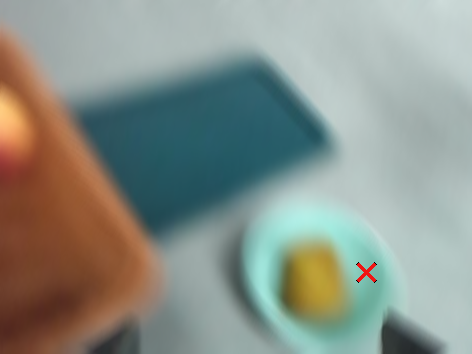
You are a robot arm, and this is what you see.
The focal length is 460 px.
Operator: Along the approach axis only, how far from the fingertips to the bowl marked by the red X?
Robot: 25.3cm
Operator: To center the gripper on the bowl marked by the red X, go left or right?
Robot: right
